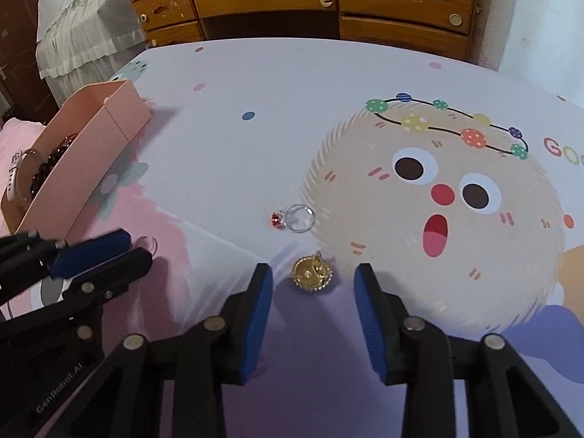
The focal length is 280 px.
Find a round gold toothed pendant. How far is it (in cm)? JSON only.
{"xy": [310, 271], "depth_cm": 13.3}
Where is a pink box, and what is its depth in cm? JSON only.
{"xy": [106, 114], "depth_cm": 18.4}
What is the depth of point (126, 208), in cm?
17.3
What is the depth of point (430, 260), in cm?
13.0
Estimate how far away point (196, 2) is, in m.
0.68
